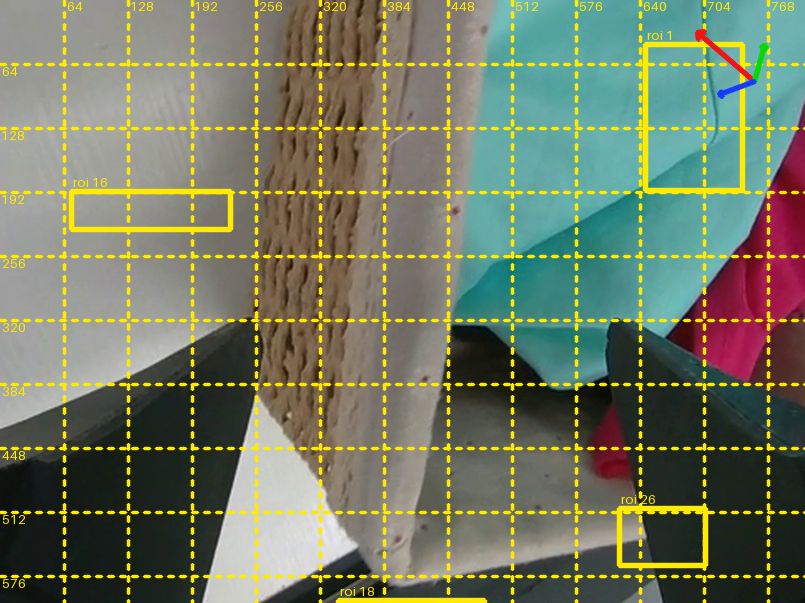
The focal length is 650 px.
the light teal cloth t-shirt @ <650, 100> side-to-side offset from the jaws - right 8 cm
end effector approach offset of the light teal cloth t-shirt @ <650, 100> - 12 cm
